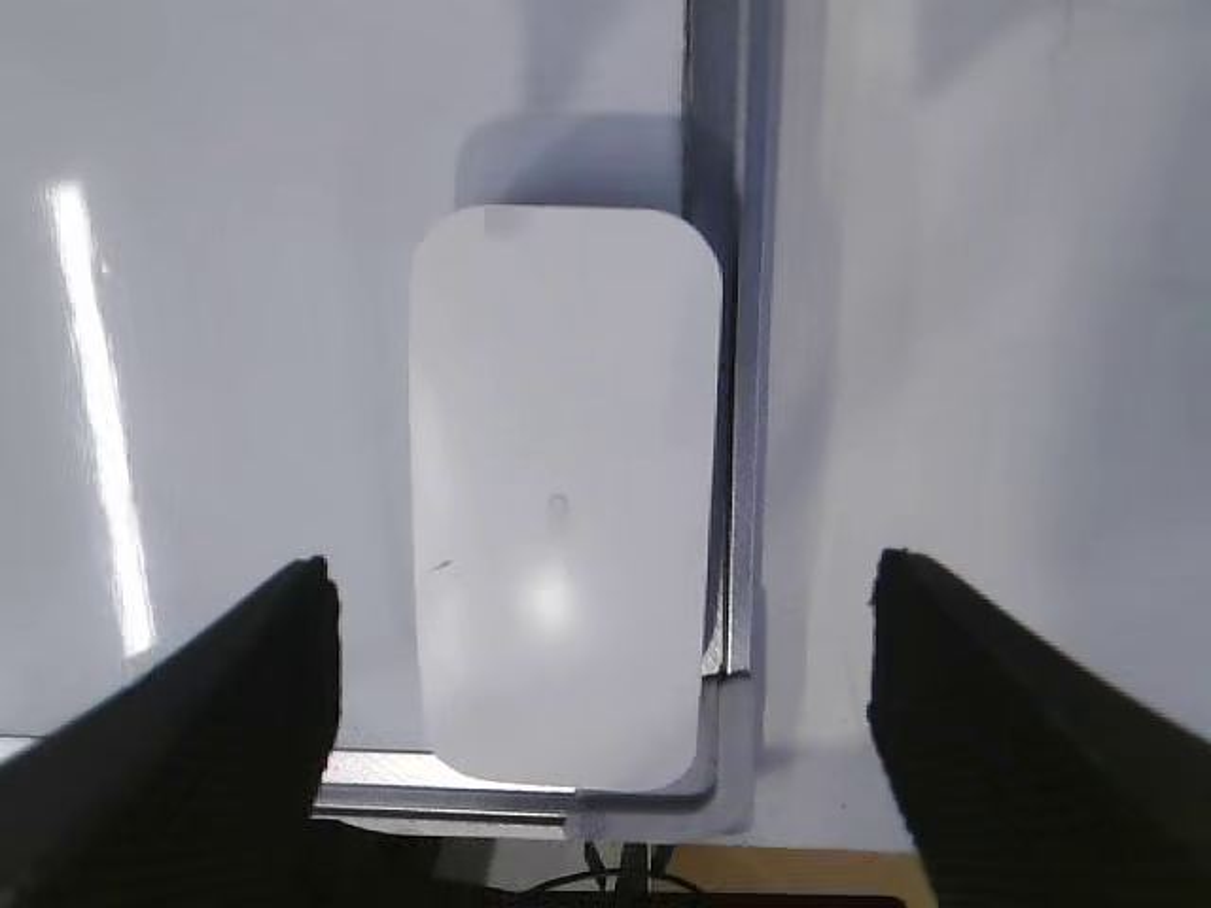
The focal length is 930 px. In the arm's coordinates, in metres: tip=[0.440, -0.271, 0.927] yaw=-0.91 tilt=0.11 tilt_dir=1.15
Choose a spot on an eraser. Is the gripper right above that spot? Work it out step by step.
Eraser: pixel (564, 502)
Spot straight below the gripper: (612, 431)
Error right in the picture ≈ -0.010 m
Error up in the picture ≈ -0.015 m
Picture right, in the arm's axes = (cos(yaw), sin(yaw)) = (cos(-0.91), sin(-0.91)) = (0.614, -0.790)
Picture up, in the arm's axes = (-sin(yaw), cos(yaw)) = (0.790, 0.614)
Move = error right * picture right + error up * picture up = -0.010 * (0.614, -0.790) + (-0.015) * (0.790, 0.614) = (-0.018, -0.001) m
Target = tip + move = (0.440, -0.271) + (-0.018, -0.001) = (0.422, -0.272) m
Distance to move = sqrt((-0.018)^2 + (-0.001)^2) = 0.018 m
Lined up (within 0.02 m)? 0.018 < 0.02, so yes
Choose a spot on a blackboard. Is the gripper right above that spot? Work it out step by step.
Blackboard: pixel (228, 377)
Spot straight below the gripper: (612, 431)
Error right in the picture ≈ -0.096 m
Error up in the picture ≈ -0.001 m
Picture right, in the arm's axes = (cos(yaw), sin(yaw)) = (cos(-0.91), sin(-0.91)) = (0.614, -0.790)
Picture up, in the arm's axes = (-sin(yaw), cos(yaw)) = (0.790, 0.614)
Move = error right * picture right + error up * picture up = -0.096 * (0.614, -0.790) + (-0.001) * (0.790, 0.614) = (-0.060, 0.075) m
Target = tip + move = (0.440, -0.271) + (-0.060, 0.075) = (0.380, -0.196) m
Distance to move = sqrt((-0.060)^2 + 0.075^2) = 0.096 m
Lined up (within 0.02 m)? 0.096 >= 0.02, so no
